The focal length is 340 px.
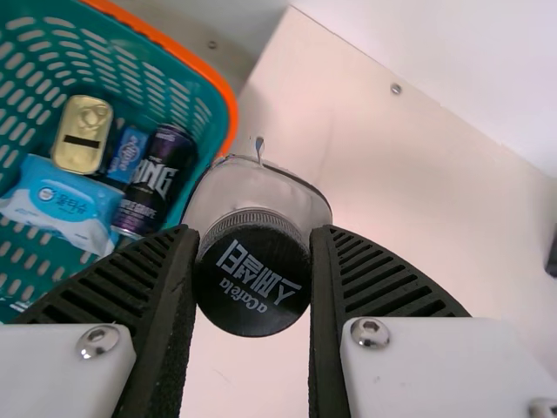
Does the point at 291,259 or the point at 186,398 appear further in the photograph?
the point at 186,398

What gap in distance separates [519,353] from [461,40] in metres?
0.383

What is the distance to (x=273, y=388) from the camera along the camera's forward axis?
1.223 feet

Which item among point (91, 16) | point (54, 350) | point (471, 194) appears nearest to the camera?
point (54, 350)

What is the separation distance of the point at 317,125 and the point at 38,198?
35.4 centimetres

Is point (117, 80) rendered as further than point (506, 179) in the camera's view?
No

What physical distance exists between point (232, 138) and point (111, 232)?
0.241m

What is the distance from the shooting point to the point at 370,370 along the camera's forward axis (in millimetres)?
60

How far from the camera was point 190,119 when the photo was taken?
0.439 metres

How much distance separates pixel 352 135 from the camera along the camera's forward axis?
42.3cm

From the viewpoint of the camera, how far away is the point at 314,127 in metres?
0.411

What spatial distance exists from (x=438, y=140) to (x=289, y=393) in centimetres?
36.7

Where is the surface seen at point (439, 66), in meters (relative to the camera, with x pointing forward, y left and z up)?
(0.399, -0.190, 0.162)

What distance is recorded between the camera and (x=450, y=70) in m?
0.398

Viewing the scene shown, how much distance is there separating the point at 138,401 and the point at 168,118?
45.8 cm

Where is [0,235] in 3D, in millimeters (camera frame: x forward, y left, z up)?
(439, 364, -42)

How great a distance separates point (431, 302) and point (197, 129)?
1.330ft

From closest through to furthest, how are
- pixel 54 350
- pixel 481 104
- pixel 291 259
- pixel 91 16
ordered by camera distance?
pixel 54 350
pixel 291 259
pixel 91 16
pixel 481 104

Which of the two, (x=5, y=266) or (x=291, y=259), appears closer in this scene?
(x=291, y=259)

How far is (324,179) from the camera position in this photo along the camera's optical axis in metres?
0.409

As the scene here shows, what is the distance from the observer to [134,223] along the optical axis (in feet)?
1.374

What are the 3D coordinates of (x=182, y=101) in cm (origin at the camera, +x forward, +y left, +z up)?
(40.8, 11.6, 12.3)

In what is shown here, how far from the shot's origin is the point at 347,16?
1.284 feet
